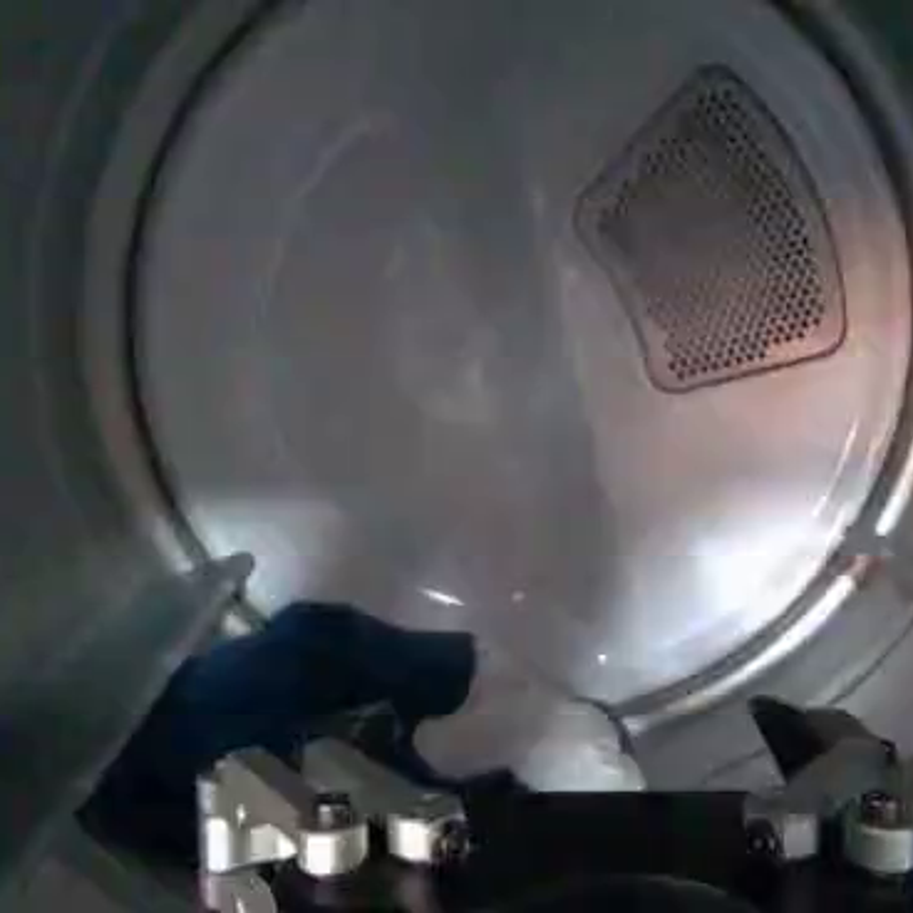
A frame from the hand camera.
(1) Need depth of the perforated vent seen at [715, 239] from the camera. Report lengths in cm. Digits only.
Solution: 5
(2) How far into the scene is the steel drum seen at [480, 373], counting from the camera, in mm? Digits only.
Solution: 51
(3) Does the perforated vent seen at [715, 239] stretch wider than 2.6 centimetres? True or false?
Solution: false
